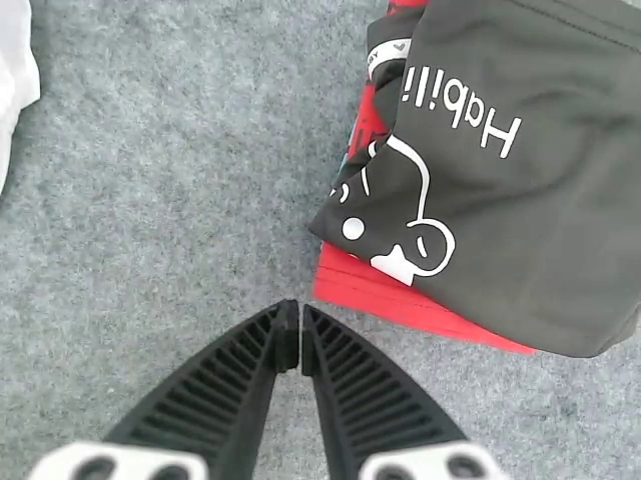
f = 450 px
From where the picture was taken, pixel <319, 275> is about 0.23 meters away.
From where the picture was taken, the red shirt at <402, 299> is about 0.22 meters away.
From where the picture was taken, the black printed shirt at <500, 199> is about 0.21 meters away.
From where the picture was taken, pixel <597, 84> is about 0.21 meters away.
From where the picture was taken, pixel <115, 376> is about 0.23 meters away.
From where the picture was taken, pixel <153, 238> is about 0.24 meters away.
